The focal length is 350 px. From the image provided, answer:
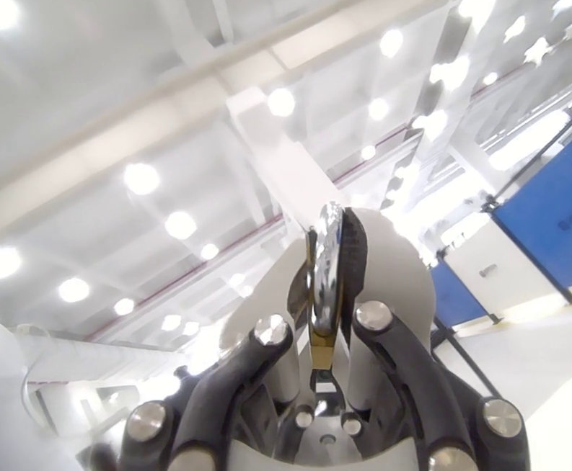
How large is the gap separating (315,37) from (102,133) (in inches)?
74.91

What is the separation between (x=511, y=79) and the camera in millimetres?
4769

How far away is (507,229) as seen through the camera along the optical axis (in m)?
3.04

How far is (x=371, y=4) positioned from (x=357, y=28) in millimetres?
315

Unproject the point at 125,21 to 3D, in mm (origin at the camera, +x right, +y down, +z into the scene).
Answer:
(-1141, -1506, 2557)

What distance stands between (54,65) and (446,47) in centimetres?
410.7

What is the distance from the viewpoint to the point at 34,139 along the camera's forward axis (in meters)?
2.87

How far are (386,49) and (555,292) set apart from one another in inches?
121.05

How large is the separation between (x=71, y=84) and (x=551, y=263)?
4.15 m

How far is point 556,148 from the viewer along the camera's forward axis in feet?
7.31

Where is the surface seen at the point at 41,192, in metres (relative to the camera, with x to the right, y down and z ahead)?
(-1.812, -0.314, 2.745)

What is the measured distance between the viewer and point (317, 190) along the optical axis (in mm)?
2756

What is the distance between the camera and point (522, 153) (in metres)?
5.00

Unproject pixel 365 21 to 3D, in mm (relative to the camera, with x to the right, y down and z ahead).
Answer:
(674, -1874, 2967)

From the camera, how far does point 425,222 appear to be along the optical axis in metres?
5.91

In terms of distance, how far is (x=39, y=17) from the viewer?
7.493 ft

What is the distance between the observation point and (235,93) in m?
2.88

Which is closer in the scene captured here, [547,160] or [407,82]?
[547,160]

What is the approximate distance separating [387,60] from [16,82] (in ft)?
11.30
